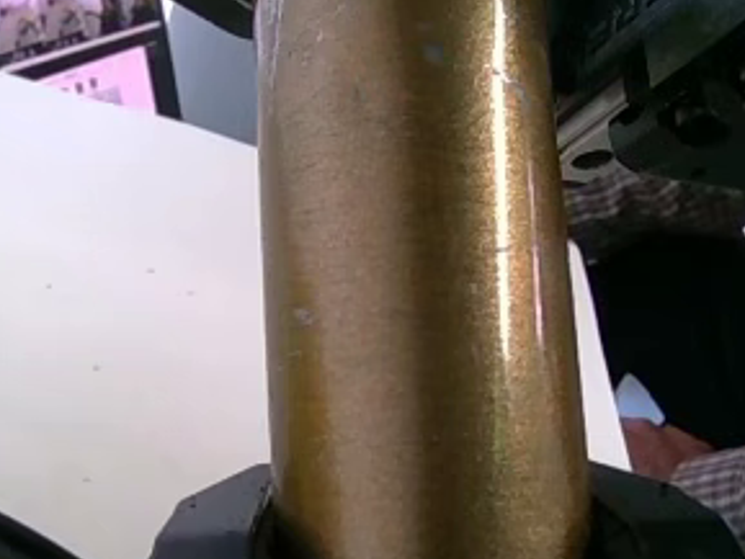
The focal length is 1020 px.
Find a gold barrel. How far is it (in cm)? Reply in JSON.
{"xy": [431, 467], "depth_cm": 7.4}
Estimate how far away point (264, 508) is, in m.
0.084
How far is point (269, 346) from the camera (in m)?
0.085
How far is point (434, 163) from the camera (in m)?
0.080
